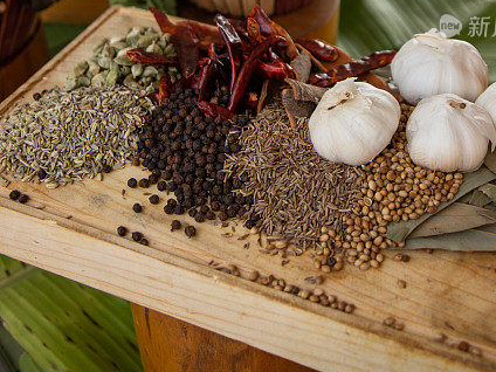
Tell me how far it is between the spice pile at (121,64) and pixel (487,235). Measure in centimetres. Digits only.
31.1

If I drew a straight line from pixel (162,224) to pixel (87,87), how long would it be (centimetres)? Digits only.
15.1

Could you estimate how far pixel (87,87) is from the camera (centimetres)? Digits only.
92.4

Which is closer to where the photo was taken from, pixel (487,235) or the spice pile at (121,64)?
pixel (487,235)

